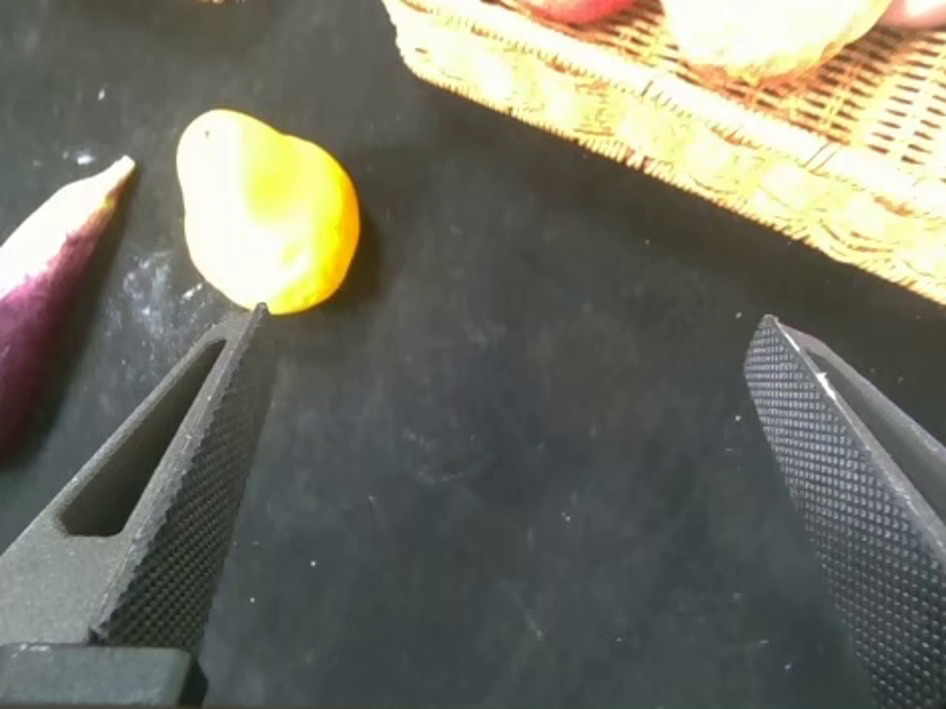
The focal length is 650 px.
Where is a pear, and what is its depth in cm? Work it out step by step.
Position in the image: (269, 211)
Edge pixels: (179, 182), (353, 257)
Size in the image = sqrt((353 - 179)^2 + (257 - 182)^2) = 189 px
Physical size ≈ 7.0 cm
Depth = focal length * physical size / size in the image = 650 * 7.0 / 189 = 24.1 cm
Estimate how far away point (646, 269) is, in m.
0.264
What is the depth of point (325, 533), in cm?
28.2
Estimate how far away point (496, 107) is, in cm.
28.7
